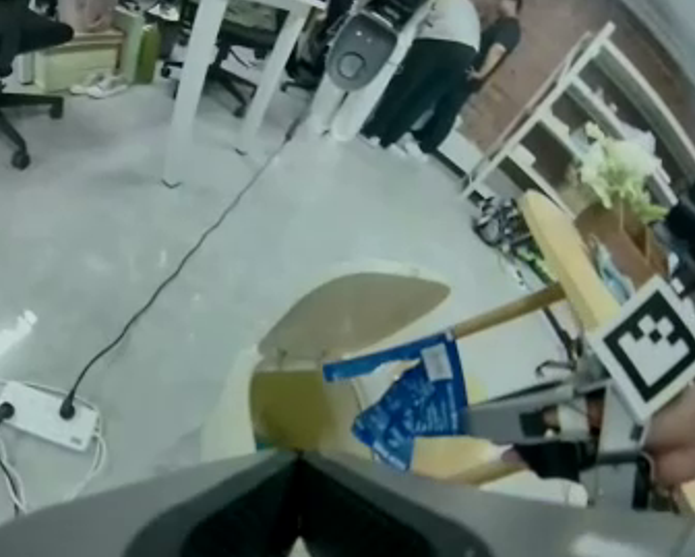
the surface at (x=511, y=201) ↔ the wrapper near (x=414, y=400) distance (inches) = 102.3
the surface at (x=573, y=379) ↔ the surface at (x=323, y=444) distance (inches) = 17.7
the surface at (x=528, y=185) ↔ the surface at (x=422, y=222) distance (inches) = 79.2
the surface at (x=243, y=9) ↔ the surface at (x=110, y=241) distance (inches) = 63.4
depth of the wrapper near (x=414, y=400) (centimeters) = 26.3
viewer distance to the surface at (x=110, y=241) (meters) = 0.768
